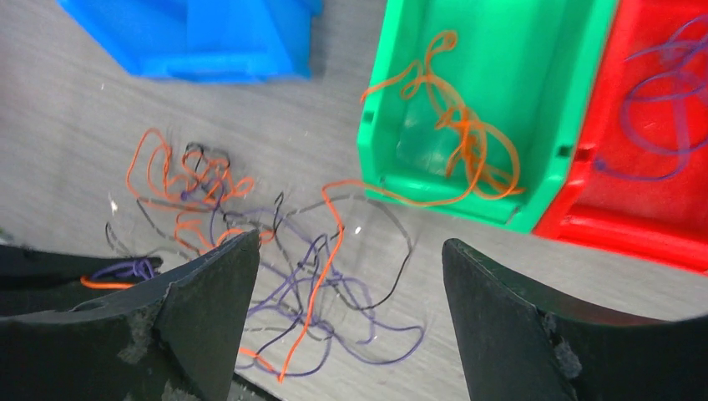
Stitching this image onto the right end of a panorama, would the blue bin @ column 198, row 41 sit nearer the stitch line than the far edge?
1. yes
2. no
1.
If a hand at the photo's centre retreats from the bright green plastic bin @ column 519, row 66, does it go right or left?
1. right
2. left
2.
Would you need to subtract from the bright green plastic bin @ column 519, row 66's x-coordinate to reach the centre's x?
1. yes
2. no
1.
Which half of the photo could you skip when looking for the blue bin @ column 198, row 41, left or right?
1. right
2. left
1.
